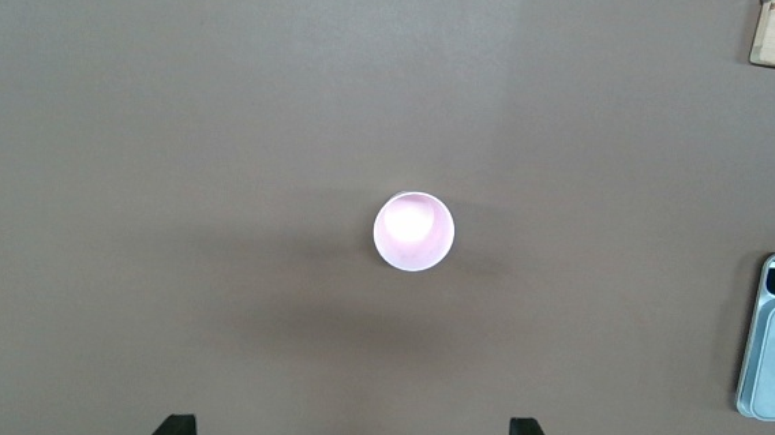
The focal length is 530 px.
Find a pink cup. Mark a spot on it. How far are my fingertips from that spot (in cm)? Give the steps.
Where the fingertips would meet: at (355, 429), depth ≈ 16.4 cm
Pink cup: at (414, 229), depth ≈ 58.0 cm
Forward = object depth − fingertip depth = 58.0 − 16.4 = 41.6 cm
Right of the fingertips ≈ 3.8 cm
Down from the fingertips ≈ -6.2 cm
Straight-line distance = √(forward² + right² + down²) = √(41.6² + 3.8² + (-6.2)²) = 42.2 cm
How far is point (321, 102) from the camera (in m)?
0.55
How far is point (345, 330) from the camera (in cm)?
60.5
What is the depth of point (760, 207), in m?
0.59
